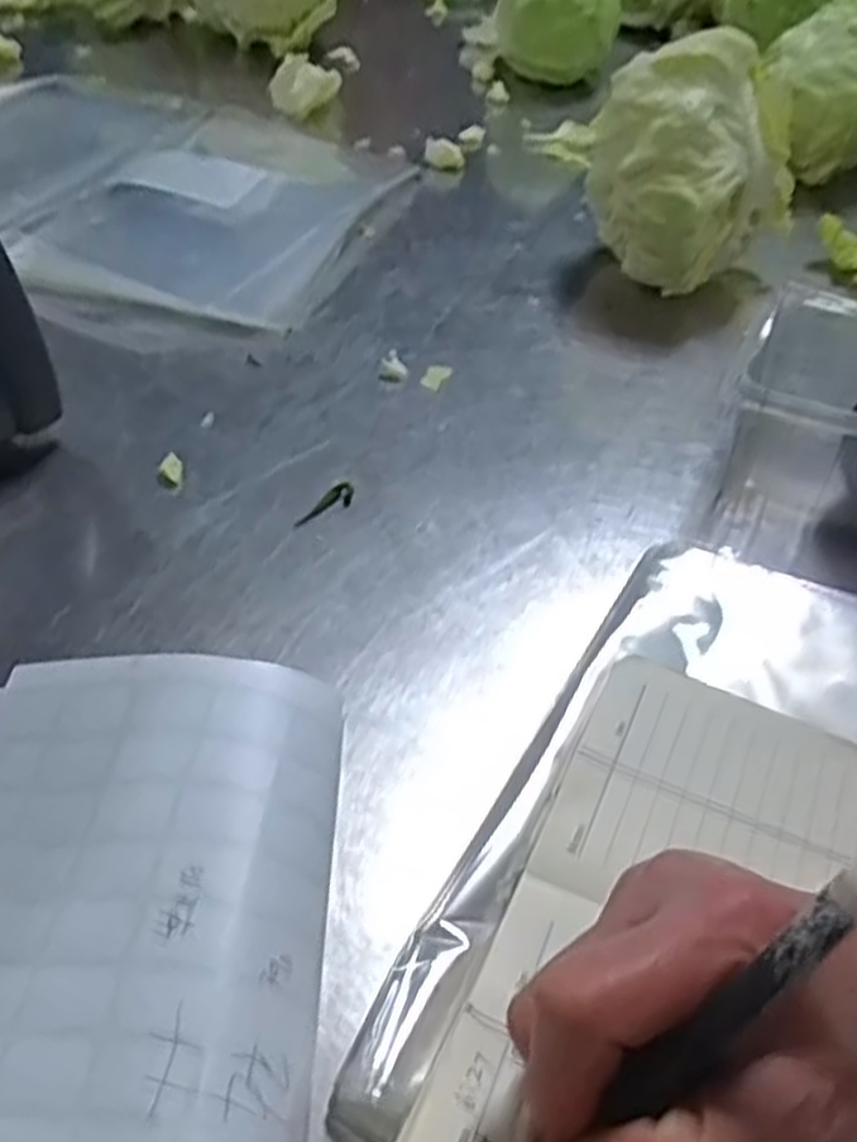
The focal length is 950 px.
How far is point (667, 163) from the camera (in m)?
0.515
